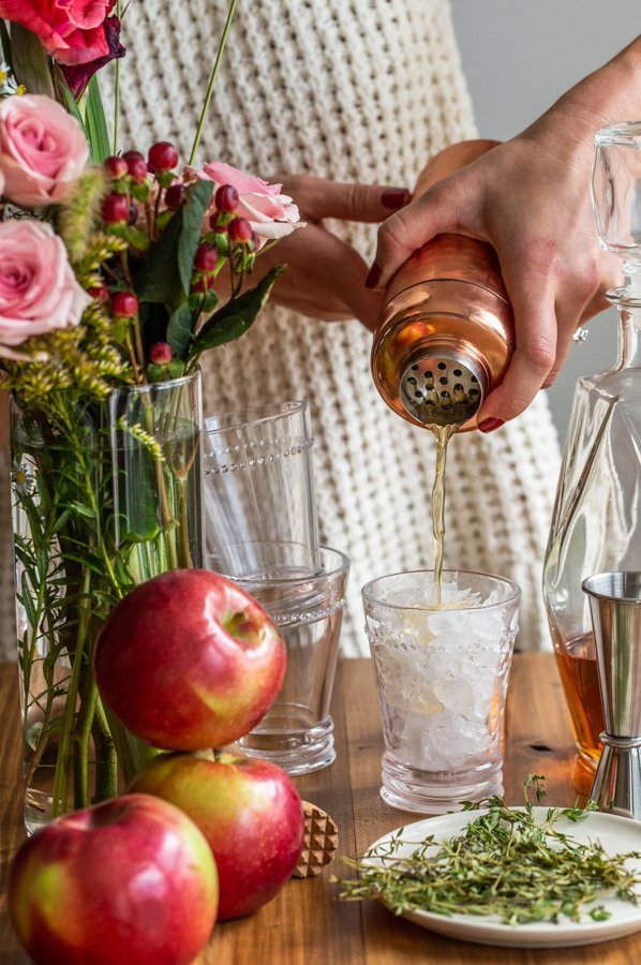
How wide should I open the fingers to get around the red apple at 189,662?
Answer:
The red apple at 189,662: about 3.0 inches.
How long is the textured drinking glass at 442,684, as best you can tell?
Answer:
My estimate is 4.5 inches.
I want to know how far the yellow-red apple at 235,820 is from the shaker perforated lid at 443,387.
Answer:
Around 9.8 inches.
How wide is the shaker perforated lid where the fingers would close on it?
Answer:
Best guess: 1.7 inches.
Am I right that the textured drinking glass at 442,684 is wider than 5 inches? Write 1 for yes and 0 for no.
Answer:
0
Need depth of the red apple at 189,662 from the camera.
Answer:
That's 28.9 inches.
